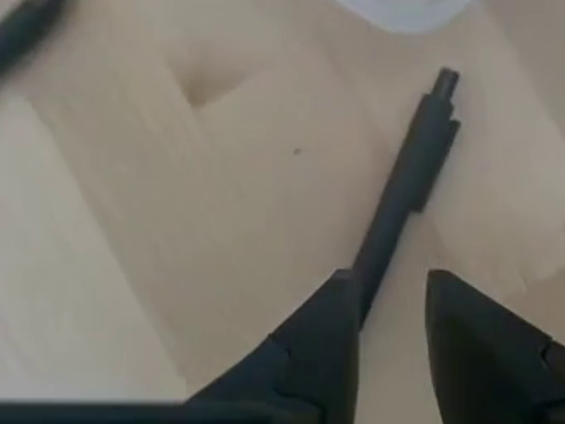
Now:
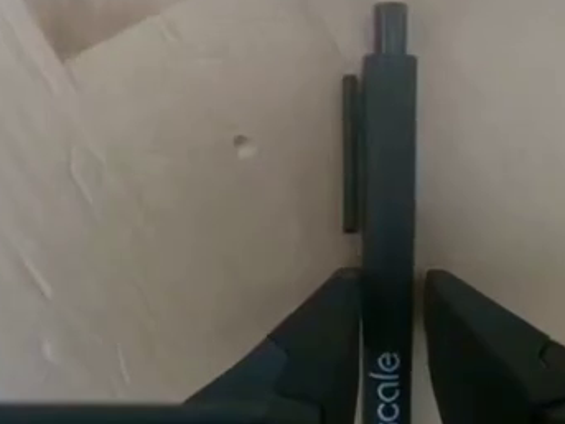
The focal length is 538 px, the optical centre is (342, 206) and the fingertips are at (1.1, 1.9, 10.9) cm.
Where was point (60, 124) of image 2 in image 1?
[193, 147]
